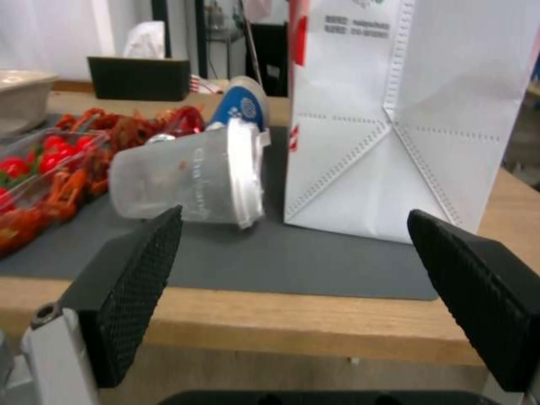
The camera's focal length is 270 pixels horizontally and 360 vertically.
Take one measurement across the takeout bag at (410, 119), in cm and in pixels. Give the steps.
Real size ~ 19.4 cm
Opposite edges: (291, 116), (514, 123)
Apparent size = sqrt((514 - 291)**2 + (123 - 116)**2) = 223 px
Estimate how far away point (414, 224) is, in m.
0.115
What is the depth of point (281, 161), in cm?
45.3
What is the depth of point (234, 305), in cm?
22.8
